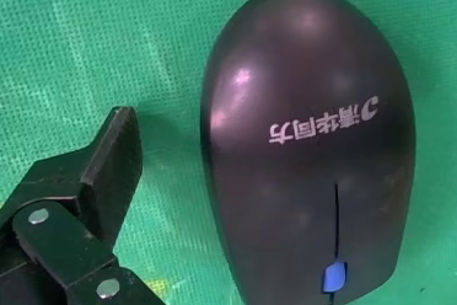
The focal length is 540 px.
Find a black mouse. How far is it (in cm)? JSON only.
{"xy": [305, 113], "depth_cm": 13.1}
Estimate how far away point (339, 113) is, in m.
0.133
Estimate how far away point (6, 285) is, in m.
0.093
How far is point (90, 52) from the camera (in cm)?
13.9
